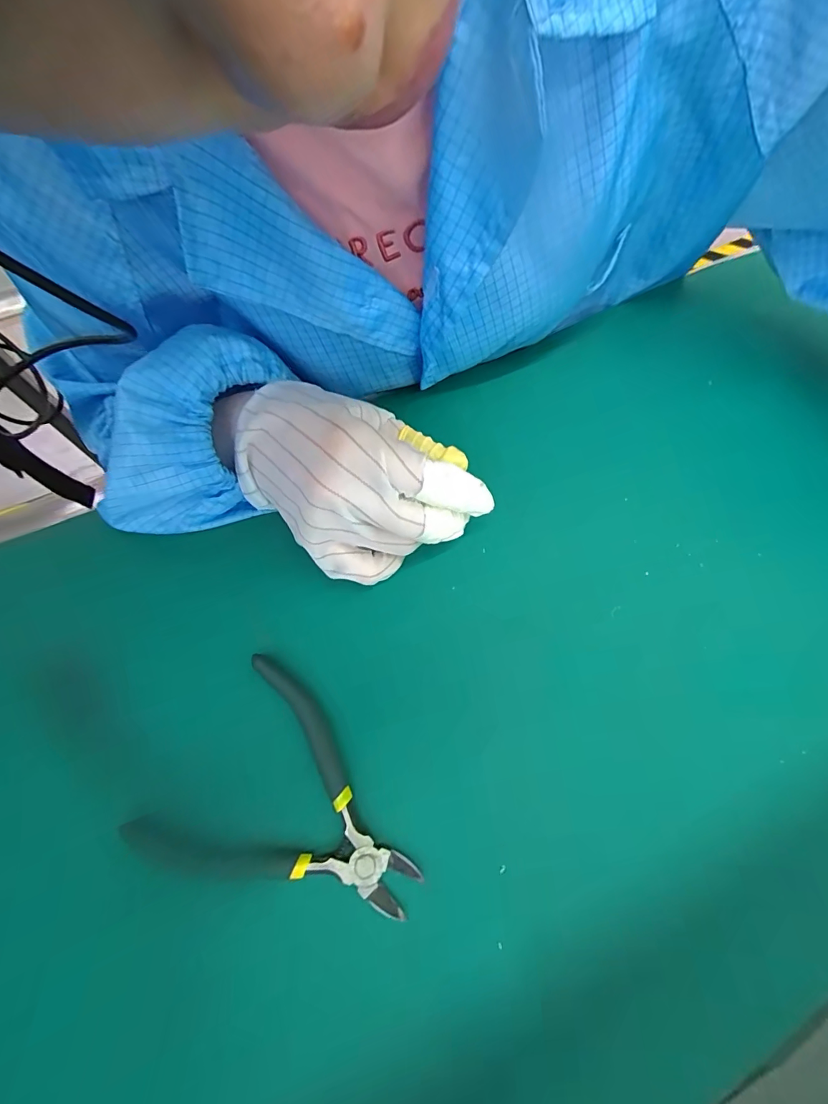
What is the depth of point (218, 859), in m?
0.183
